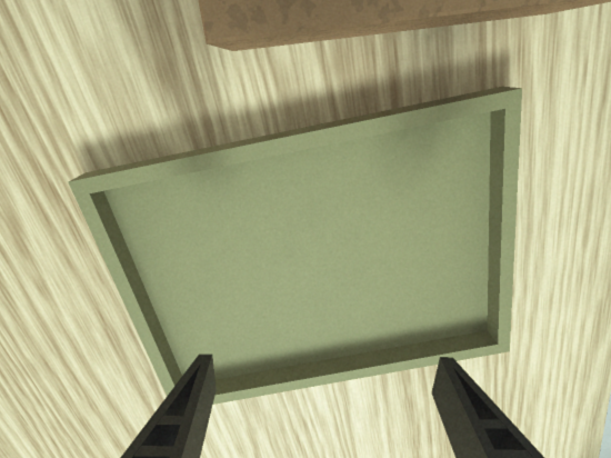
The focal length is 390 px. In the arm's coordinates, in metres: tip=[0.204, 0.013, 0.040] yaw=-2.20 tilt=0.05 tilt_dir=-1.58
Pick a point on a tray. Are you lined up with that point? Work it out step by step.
Tray: at (320, 246)
Spot straight below the gripper: (311, 272)
Gap right in the picture ≈ 0.004 m
Gap up in the picture ≈ 0.014 m
Picture right, in the arm's axes = (cos(yaw), sin(yaw)) = (cos(-2.20), sin(-2.20)) = (-0.589, -0.808)
Picture up, in the arm's axes = (-sin(yaw), cos(yaw)) = (0.808, -0.589)
Move = gap right · picture right + gap up · picture up = 0.004 · (-0.589, -0.808) + 0.014 · (0.808, -0.589) = (0.009, -0.011) m
Goal = tip + move = (0.204, 0.013) + (0.009, -0.011) = (0.213, 0.002) m
Length of the move = √(0.009² + (-0.011)²) = 0.014 m
Lined up (within 0.02 m)? 0.014 < 0.02, so yes
